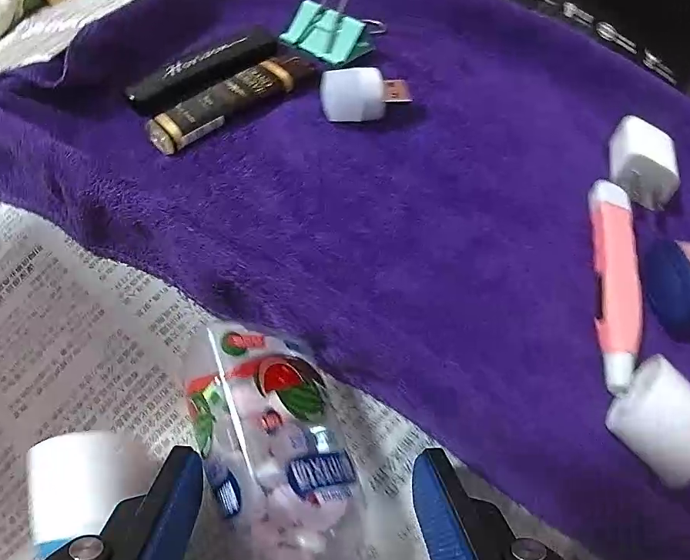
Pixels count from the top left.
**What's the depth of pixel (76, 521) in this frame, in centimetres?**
8.3 cm

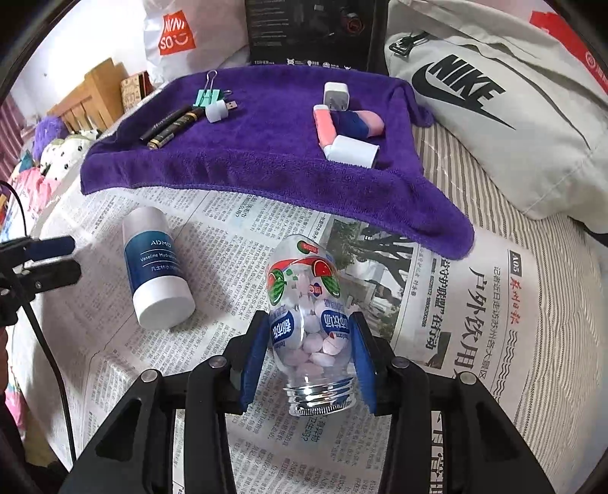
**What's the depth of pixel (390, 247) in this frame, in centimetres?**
14.4 cm

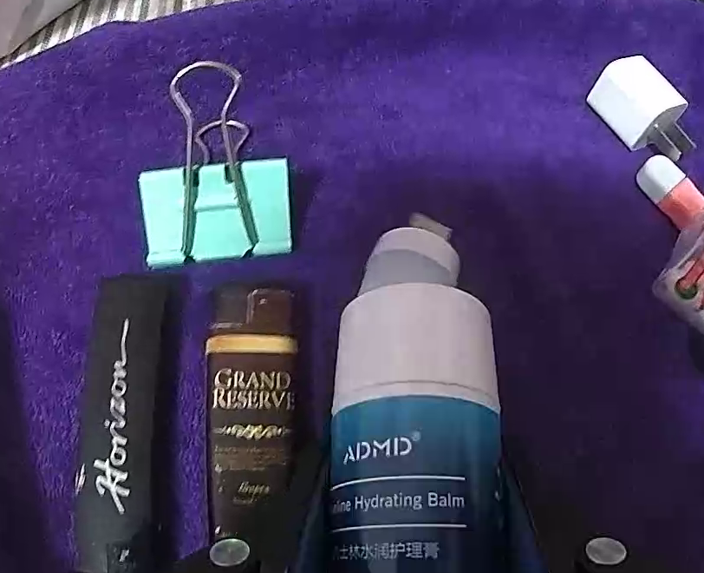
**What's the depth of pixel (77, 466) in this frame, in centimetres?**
11.1 cm

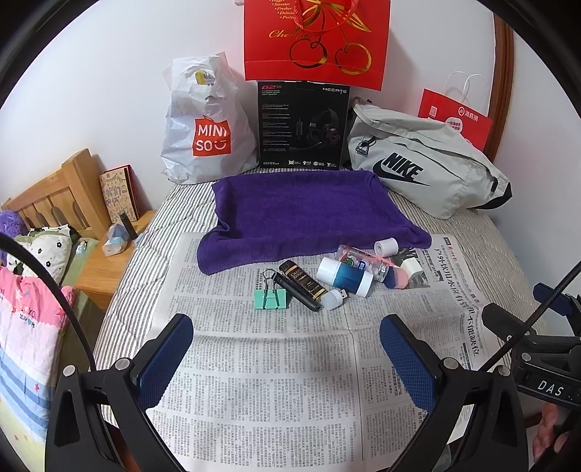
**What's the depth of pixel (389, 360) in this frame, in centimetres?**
22.7 cm

